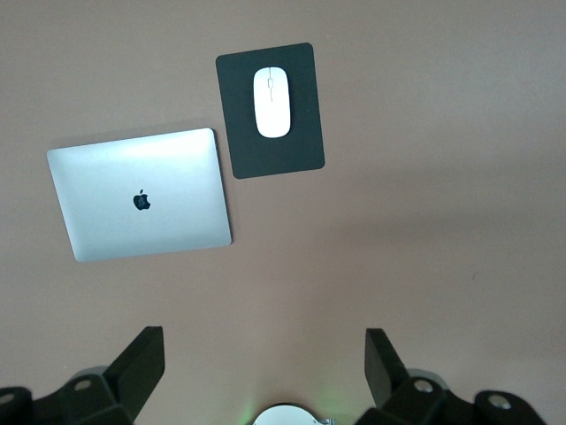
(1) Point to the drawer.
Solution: No drawer in view
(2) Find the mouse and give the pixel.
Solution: (272,106)
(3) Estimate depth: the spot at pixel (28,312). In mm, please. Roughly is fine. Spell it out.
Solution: Six hundred eighty millimetres
